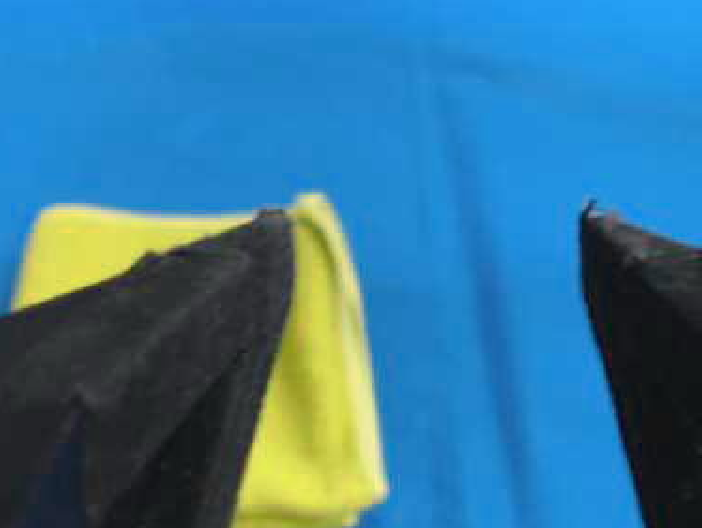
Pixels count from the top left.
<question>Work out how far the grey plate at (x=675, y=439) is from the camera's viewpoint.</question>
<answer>No grey plate in this image.</answer>
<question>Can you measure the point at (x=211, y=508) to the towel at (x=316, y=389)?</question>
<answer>12.8 inches.</answer>
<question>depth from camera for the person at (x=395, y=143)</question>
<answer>No person in this image.</answer>
